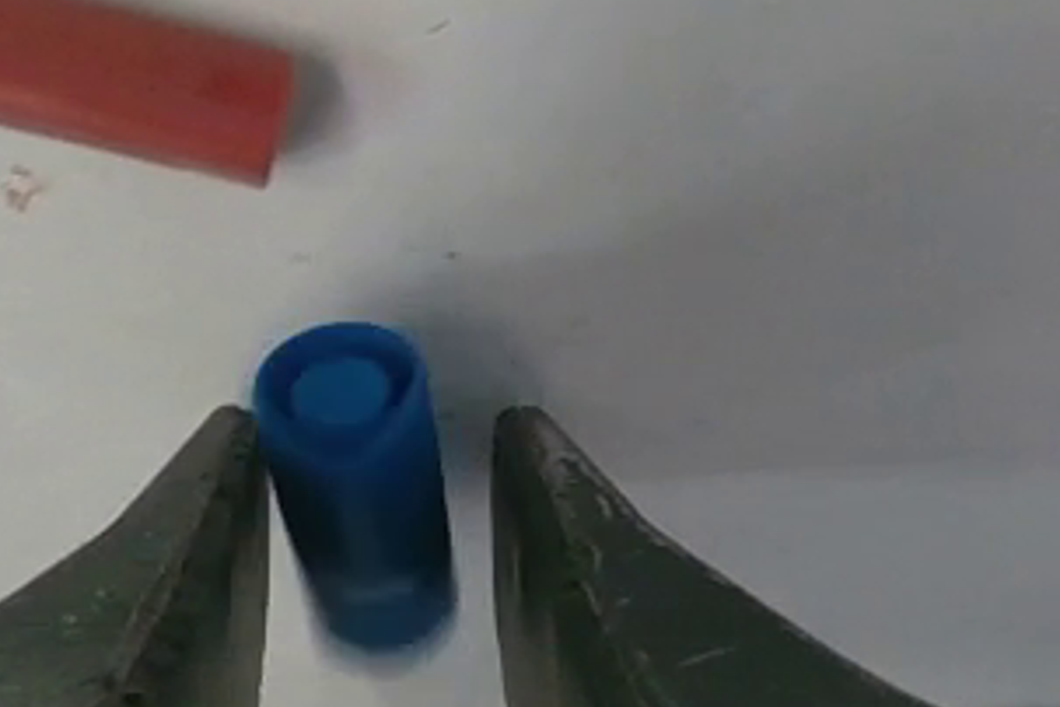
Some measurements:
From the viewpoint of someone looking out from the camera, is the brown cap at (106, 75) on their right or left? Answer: Left.
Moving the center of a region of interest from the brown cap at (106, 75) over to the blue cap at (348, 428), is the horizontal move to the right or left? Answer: Right.
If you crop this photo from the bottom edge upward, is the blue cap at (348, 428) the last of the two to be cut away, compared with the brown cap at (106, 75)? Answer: No.
